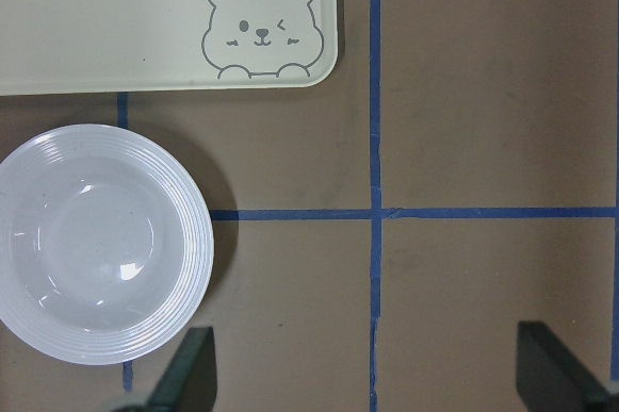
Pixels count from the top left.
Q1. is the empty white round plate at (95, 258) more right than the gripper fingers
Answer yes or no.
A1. no

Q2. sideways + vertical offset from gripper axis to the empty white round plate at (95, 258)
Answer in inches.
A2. 9.4 in to the left; 2.8 in down

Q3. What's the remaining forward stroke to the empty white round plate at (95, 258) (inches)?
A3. 12.5 in

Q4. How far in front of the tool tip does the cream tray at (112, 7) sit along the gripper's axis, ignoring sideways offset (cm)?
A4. 32.8 cm

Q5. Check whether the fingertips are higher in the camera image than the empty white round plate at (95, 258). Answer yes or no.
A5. no

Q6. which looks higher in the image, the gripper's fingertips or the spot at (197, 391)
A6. the gripper's fingertips

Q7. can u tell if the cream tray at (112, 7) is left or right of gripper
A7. left

